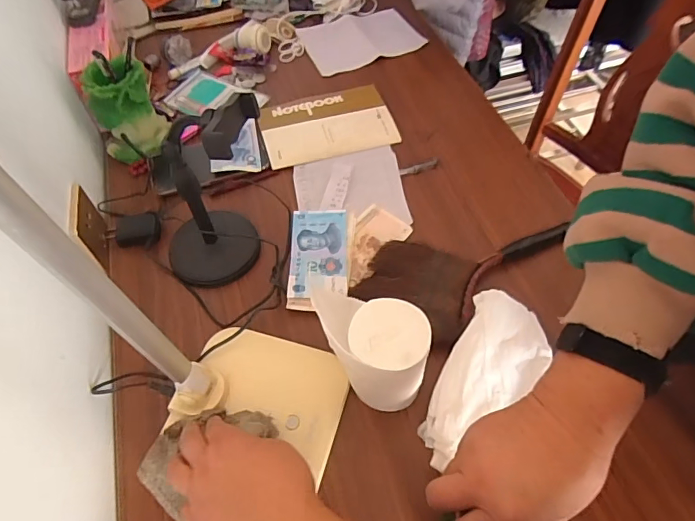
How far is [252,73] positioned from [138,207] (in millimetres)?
327

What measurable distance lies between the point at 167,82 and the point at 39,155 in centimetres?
33.0

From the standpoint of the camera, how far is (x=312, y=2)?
0.878 meters

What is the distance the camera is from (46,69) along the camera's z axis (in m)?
0.562

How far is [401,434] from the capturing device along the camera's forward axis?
0.459 meters

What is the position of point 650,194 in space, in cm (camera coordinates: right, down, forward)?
(19.6, -4.3, 29.6)

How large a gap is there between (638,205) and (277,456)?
12.22 inches

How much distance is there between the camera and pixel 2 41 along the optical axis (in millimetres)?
484

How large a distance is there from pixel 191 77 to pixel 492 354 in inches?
26.13

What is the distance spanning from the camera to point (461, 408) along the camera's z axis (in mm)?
427

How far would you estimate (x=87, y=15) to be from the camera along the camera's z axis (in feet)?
2.287

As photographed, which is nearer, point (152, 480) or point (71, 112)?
point (152, 480)

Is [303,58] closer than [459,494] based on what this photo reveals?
No

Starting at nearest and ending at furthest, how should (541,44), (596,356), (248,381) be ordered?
(596,356) → (248,381) → (541,44)

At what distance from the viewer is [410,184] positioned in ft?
2.121

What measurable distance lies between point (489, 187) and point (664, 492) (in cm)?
40.1

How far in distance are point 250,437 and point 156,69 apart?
68.6cm

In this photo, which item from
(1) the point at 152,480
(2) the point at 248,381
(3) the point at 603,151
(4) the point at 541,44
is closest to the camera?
(1) the point at 152,480

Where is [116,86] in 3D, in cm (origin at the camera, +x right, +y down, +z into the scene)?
(-29.4, -22.1, 58.2)

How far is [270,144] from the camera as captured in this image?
66.8 centimetres

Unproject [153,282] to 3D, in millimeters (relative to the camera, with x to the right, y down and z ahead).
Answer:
(-236, 26, 555)

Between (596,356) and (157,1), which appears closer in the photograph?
(596,356)

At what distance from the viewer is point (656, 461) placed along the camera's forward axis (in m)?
0.432
